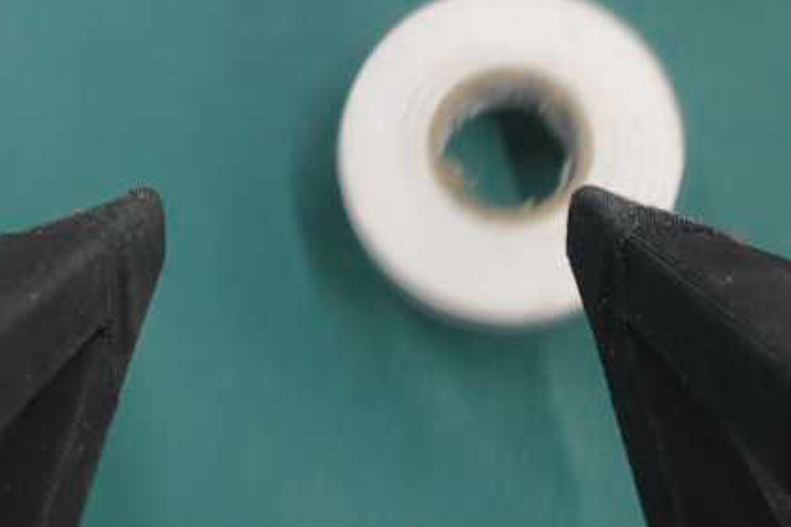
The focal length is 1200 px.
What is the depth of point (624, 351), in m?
0.142
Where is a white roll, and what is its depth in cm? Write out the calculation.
Position in the image: (483, 47)
Edges: (388, 273), (620, 22)
Size in pixels = √((620 − 388)² + (273 − 22)²) = 342 px
True size ≈ 7.9 cm
Depth = focal length × true size / size in pixels = 1200 × 7.9 / 342 = 27.7 cm
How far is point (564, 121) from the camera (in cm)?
27.6
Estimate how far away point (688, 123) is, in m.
0.286
